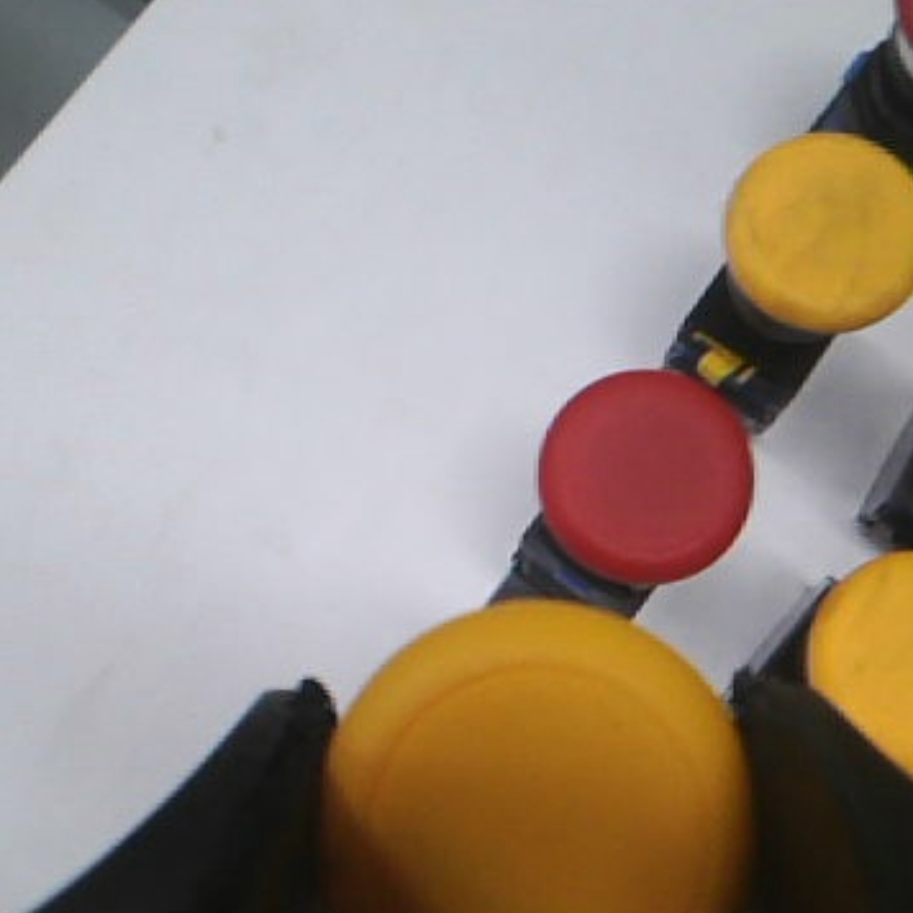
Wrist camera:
In the real world, how wide is the red button seen at (647, 462), in mm? No need to be exact.
37 mm
What's the depth to the yellow button seen at (539, 824), in mm? No need to be exact.
109 mm
Straight-line distance, the red button seen at (647, 462) to the yellow button seen at (539, 824), in mm? No need to be exact.
116 mm
